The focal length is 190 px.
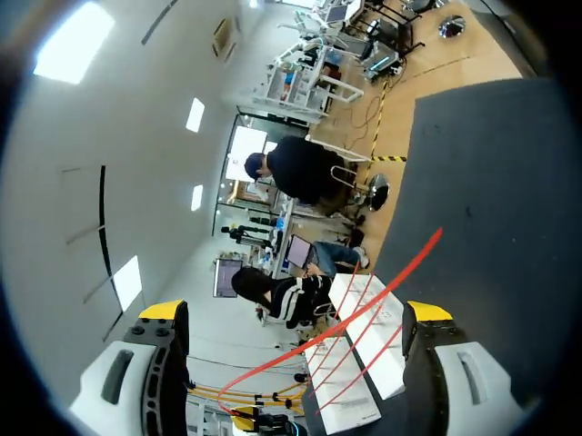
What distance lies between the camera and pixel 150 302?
93.85 inches

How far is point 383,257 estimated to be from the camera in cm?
41.5

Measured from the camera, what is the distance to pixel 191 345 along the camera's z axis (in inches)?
81.37

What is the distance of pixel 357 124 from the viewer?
2.298 metres

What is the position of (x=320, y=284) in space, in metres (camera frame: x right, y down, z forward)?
(0.149, 0.379, 1.116)

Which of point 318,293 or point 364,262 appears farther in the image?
point 364,262

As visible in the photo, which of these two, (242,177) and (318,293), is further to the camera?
(242,177)

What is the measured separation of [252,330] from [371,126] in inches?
136.98

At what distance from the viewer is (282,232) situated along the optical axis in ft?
6.247

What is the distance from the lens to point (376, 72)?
5.479 feet

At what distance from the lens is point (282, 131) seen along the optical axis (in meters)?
5.215

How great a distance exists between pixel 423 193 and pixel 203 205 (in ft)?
17.138

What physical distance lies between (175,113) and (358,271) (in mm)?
3245

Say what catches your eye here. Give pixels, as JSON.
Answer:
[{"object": "desk", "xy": [491, 182]}]

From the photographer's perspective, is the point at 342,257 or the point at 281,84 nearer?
the point at 342,257

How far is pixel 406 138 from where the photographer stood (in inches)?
52.59

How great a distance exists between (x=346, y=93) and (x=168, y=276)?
493.4cm

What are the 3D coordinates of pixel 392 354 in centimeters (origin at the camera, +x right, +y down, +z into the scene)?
(12.9, 17.7, 18.7)
